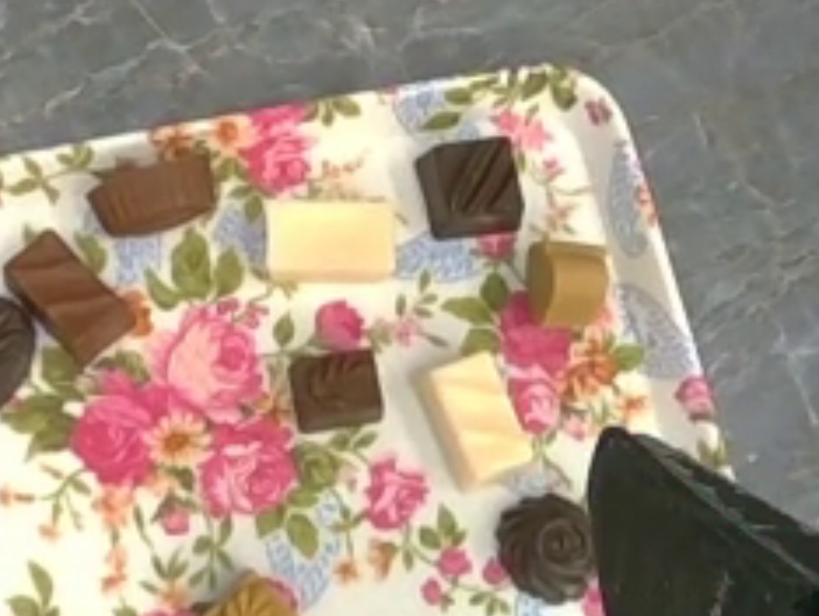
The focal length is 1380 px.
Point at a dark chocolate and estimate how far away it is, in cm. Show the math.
Position in the image: (467, 176)
Opposite edges: (462, 140), (478, 237)
Size in pixels = sqrt((478 - 462)^2 + (237 - 140)^2) = 98 px
Actual size: about 2.8 cm
Distance from the camera = focal length * actual size / size in pixels = 1380 * 2.8 / 98 = 39.4 cm
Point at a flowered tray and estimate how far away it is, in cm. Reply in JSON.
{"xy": [57, 533], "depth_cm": 37.7}
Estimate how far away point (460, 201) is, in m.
0.39
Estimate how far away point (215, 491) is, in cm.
38.1
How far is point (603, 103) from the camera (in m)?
0.40
